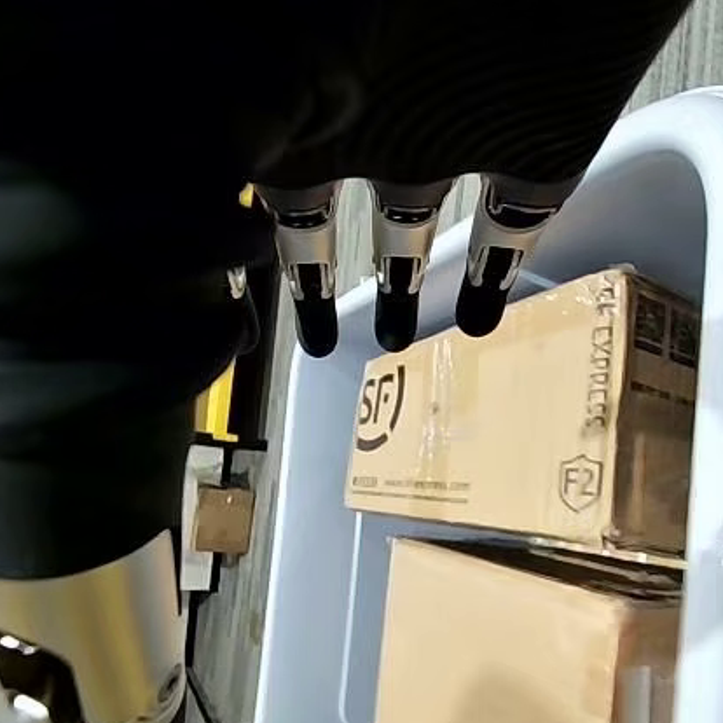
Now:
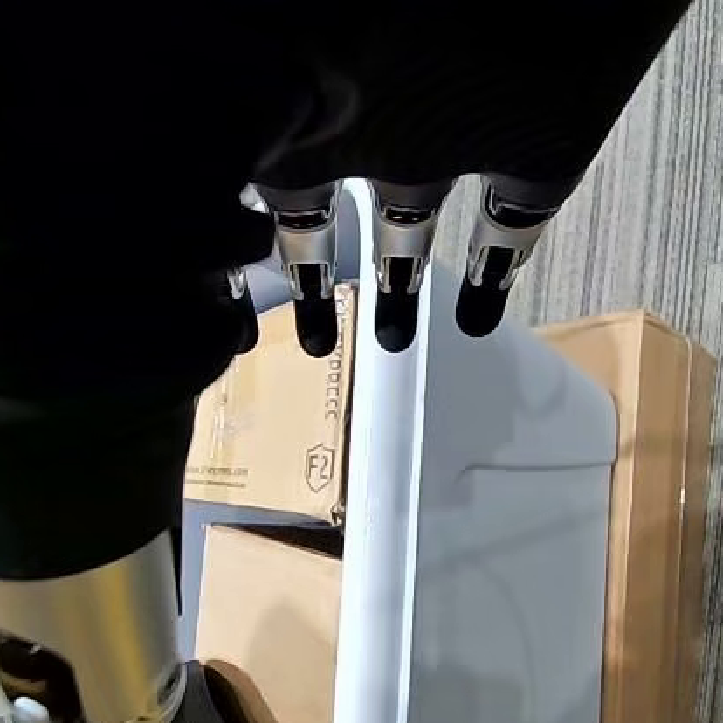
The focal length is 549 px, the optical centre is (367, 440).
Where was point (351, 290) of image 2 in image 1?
[623, 276]
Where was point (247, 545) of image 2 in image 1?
[442, 562]
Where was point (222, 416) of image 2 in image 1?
[432, 426]
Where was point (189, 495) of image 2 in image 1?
[392, 506]
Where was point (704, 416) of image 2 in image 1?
out of view
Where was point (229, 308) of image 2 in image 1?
on the gripper
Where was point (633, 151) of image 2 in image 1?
out of view
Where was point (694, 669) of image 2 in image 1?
out of view
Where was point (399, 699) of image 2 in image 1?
out of view
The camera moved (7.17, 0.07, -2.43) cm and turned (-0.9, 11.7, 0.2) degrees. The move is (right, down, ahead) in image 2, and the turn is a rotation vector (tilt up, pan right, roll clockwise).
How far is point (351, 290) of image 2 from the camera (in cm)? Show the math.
Match in image 1: (623, 276)
Lens distortion: small
With the camera's turn undone = (623, 276) rotated by (0.9, -11.7, -0.2) degrees = (497, 278)
Shift in x = 497 - 351 = 146 px
Pixels from centre = 497 - 367 = 130 px
Depth = (focal length * move right - pixels from centre * move ahead) / shift = (549 * 7.17 - 130 * (-2.43)) / 146 = (3936.33 - (-315.9)) / 146 = 4252.23 / 146 = 29.1 cm
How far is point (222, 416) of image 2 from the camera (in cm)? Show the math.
Match in image 1: (432, 426)
Lens distortion: small
With the camera's turn undone = (432, 426) rotated by (0.9, -11.7, -0.2) degrees = (319, 417)
Shift in x = 319 - 222 = 97 px
Pixels from centre = 319 - 367 = -48 px
Depth = (focal length * move right - pixels from centre * move ahead) / shift = (549 * 7.17 - (-48) * (-2.43)) / 97 = (3936.33 - 116.64) / 97 = 3819.69 / 97 = 39.4 cm
